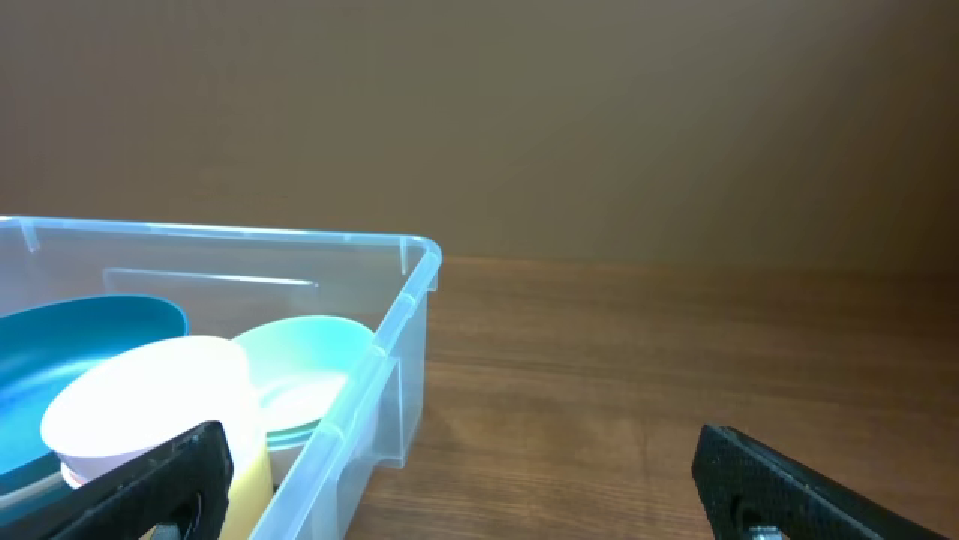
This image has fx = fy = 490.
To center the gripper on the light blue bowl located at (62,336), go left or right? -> Left.
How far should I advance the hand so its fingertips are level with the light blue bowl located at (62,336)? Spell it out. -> Two hundred forty-five millimetres.
